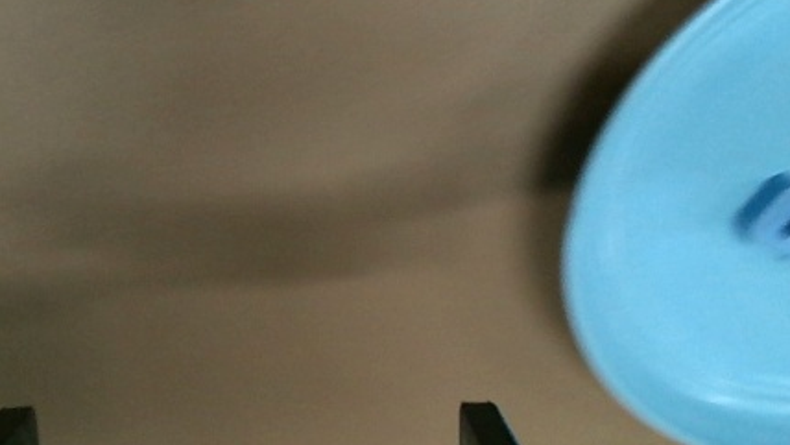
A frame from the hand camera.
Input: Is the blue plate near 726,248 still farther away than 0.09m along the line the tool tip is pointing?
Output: No.
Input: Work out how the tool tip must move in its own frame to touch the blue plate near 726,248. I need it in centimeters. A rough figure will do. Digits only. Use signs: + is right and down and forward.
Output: [+15, -2, +7]
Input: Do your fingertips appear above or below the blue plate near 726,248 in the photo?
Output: Below.
